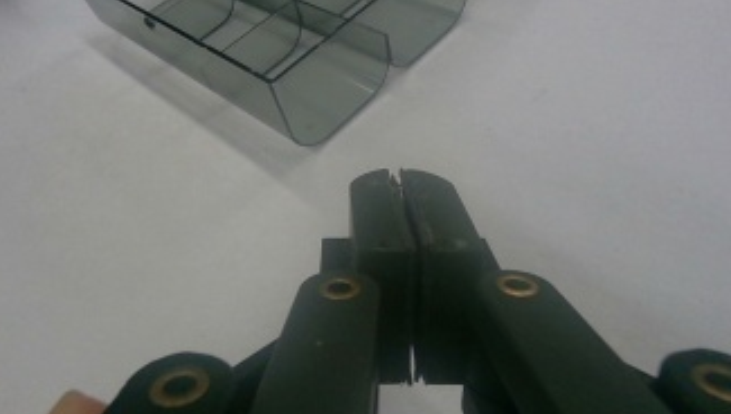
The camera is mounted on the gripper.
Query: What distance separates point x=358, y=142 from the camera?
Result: 8.4 inches
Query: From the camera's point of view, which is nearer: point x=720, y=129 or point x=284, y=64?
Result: point x=720, y=129
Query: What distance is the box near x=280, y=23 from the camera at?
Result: 10.3 inches
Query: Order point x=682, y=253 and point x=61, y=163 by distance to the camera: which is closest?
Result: point x=682, y=253
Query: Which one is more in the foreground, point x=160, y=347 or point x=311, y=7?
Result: point x=160, y=347
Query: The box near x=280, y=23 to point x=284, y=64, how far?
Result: 1.1 inches
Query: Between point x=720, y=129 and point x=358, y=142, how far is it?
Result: 5.6 inches
